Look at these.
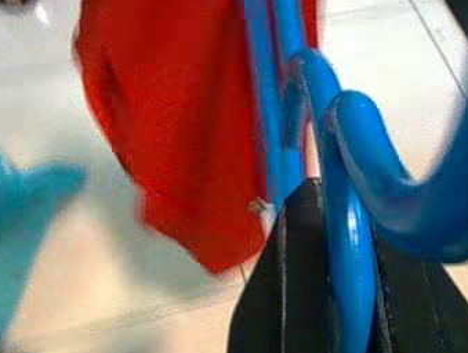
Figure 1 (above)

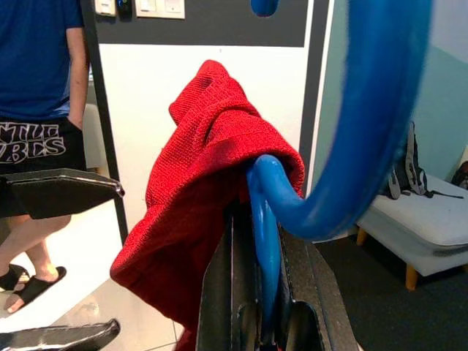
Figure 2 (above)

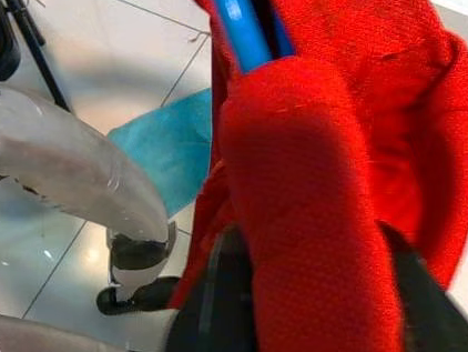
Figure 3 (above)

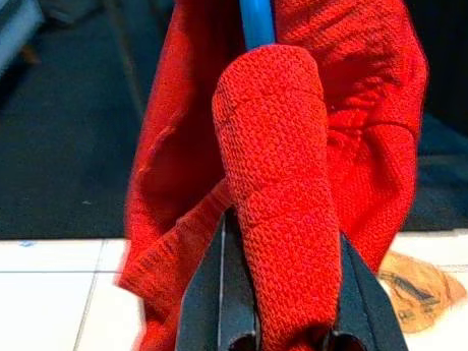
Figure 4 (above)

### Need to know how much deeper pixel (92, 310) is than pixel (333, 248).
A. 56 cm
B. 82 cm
B.

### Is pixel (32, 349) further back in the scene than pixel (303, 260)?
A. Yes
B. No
A.

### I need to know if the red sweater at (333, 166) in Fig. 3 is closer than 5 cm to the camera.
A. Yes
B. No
B.

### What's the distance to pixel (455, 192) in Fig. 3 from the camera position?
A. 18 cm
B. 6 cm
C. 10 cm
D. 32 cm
C.

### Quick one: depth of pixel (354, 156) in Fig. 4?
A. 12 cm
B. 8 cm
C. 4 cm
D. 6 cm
A.

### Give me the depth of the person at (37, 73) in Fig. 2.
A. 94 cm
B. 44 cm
A.

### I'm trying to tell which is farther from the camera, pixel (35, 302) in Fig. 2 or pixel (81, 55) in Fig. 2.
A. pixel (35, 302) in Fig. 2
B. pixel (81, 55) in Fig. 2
A.

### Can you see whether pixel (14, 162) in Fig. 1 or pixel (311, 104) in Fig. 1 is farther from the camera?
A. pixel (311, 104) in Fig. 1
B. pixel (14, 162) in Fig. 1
B.

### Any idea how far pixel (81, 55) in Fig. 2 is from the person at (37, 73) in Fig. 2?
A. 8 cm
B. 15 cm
B.

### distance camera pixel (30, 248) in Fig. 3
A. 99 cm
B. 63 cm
A.

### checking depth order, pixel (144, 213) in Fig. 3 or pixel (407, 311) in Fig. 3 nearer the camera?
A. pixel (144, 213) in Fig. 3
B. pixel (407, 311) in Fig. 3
B.

